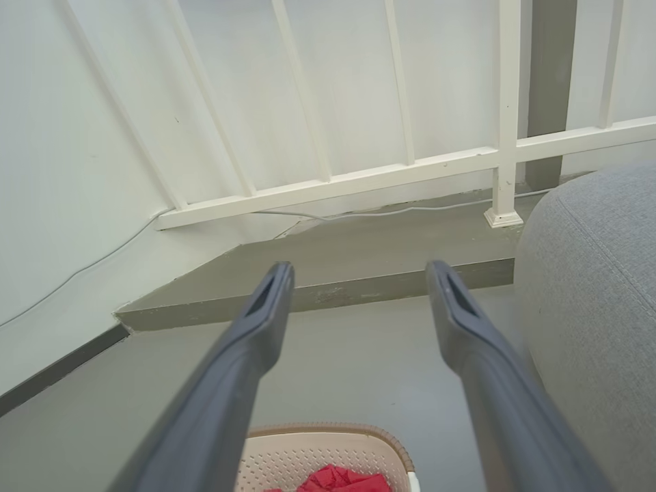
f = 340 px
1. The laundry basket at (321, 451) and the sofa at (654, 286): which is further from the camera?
the laundry basket
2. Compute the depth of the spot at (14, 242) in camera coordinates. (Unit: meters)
0.714 meters
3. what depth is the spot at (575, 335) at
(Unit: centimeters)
30.0 centimeters
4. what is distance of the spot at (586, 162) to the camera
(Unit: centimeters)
82.8 centimeters
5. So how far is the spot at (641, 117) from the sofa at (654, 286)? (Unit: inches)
24.3 inches
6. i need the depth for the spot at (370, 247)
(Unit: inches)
32.4 inches
